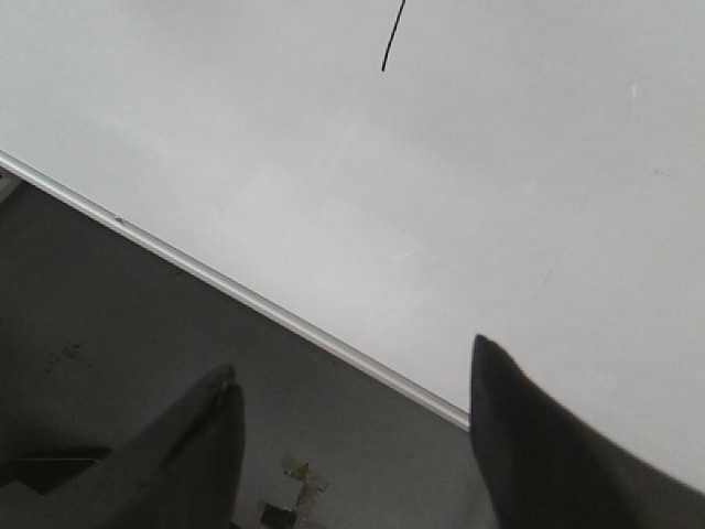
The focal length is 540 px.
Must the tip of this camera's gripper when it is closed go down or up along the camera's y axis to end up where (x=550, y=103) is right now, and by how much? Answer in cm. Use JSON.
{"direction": "up", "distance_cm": 12.2}

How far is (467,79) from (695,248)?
0.173 meters

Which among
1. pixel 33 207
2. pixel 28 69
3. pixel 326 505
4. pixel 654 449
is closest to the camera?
pixel 654 449

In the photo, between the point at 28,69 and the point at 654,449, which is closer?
the point at 654,449

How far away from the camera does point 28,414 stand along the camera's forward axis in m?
1.089

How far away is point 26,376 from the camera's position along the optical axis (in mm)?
1122

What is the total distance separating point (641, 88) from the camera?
307 millimetres

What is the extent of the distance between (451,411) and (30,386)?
0.987 m

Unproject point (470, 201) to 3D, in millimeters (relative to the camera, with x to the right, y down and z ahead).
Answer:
(84, -35, 376)

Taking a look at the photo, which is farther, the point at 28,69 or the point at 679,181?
the point at 28,69

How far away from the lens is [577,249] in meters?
0.363

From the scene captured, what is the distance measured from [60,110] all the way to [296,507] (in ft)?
2.874

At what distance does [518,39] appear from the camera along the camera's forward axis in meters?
0.321

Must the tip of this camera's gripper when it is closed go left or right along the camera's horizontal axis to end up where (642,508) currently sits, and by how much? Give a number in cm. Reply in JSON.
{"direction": "right", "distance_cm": 3.0}

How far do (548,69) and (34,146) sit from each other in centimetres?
45.2

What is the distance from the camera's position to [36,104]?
19.05 inches

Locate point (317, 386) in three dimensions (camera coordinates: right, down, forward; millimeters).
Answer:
(-68, 291, 1177)

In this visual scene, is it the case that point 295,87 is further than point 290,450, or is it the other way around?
point 290,450

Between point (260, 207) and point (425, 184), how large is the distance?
143 mm

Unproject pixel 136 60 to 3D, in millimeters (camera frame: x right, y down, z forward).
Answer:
(-166, -149, 425)

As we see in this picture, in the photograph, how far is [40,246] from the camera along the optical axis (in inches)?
49.03

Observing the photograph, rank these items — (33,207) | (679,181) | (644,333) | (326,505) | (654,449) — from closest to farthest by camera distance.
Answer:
(679,181), (644,333), (654,449), (326,505), (33,207)

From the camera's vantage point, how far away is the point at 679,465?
15.97 inches

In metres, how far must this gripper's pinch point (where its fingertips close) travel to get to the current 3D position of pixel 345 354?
0.370

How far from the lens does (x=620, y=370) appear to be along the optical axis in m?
0.389

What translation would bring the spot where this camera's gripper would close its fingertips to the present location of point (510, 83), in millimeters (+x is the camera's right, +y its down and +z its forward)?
(96, -135, 216)

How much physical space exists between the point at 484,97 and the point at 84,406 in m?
1.070
